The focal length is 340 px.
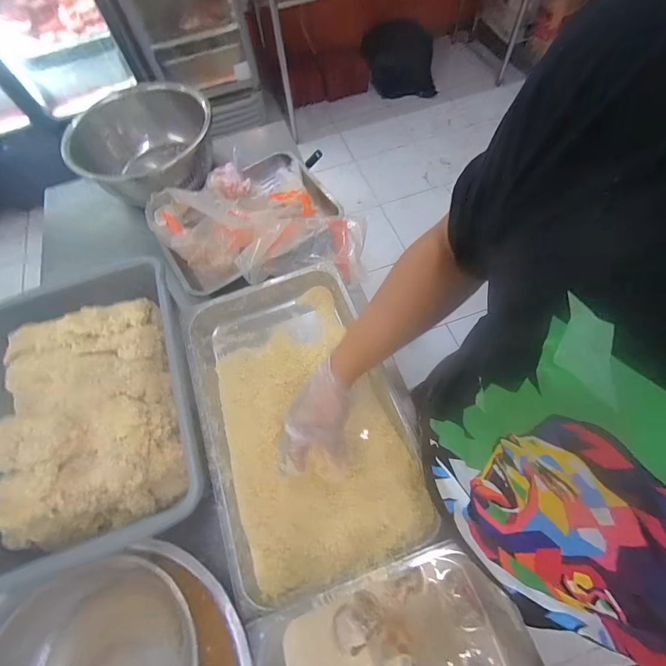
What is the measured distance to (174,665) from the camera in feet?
1.43

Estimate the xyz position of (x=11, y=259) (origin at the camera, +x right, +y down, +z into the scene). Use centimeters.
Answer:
(-190.9, -43.7, 200.9)

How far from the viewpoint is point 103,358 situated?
0.53 m

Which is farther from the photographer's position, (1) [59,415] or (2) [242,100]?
(2) [242,100]

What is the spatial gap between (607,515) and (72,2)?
234.1 cm

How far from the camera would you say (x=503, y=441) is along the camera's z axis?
278mm

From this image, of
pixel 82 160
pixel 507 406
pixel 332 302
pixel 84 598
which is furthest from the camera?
pixel 82 160

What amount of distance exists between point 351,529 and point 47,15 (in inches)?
97.75

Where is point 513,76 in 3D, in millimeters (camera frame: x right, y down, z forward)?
(1138, -1612, 2131)

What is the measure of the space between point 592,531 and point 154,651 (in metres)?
0.55

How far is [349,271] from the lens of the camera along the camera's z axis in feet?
2.37

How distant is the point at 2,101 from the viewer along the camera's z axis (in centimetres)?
166.9

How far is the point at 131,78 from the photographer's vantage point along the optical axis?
1.75 m

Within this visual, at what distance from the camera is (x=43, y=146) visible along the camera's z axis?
5.978 feet

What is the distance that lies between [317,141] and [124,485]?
7.576 ft

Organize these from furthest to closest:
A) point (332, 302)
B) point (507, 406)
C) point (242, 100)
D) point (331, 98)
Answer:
point (331, 98) > point (242, 100) > point (332, 302) > point (507, 406)

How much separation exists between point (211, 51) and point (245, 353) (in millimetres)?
1959

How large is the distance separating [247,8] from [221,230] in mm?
2086

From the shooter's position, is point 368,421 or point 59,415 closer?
point 59,415

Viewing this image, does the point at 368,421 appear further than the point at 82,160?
No

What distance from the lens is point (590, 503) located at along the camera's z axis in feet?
0.70

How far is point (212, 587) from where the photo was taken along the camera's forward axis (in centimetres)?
42.0

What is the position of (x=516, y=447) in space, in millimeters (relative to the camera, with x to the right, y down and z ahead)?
(143, 89, 263)
